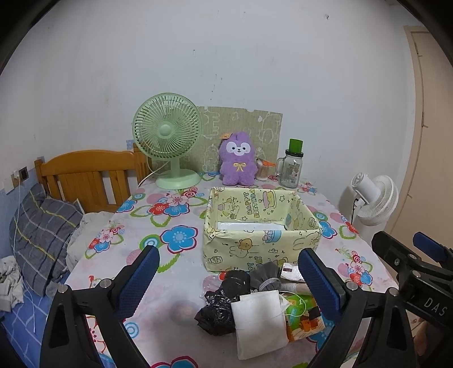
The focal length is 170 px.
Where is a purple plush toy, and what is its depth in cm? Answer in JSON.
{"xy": [236, 151], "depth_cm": 62.6}
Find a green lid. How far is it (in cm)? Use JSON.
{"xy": [294, 143], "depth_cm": 58.5}
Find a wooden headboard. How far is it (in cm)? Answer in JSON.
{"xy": [81, 182], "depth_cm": 69.5}
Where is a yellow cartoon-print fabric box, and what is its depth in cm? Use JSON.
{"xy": [227, 249], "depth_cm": 26.1}
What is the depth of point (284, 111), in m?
0.649
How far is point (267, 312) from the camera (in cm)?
18.2
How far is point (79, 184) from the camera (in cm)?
70.0
